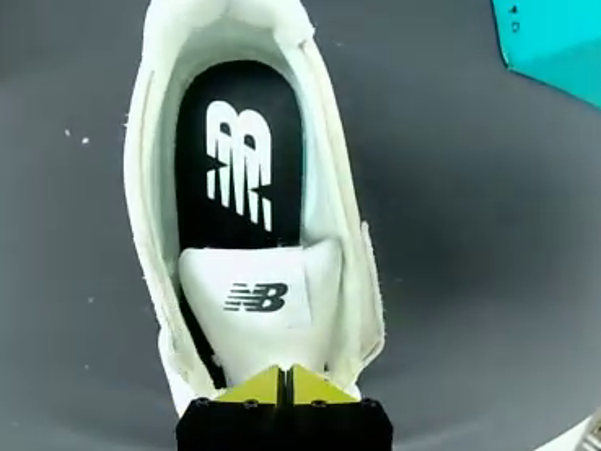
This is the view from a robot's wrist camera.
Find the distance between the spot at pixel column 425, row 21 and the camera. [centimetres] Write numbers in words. twenty centimetres
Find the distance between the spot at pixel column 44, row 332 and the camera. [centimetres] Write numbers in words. eighteen centimetres
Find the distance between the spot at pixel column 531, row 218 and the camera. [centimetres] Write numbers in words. twenty-three centimetres
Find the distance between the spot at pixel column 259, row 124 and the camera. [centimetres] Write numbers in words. fifteen centimetres
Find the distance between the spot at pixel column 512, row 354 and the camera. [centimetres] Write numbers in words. twenty-five centimetres
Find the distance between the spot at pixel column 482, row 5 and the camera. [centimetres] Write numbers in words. twenty centimetres
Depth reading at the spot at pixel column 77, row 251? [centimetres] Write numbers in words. eighteen centimetres
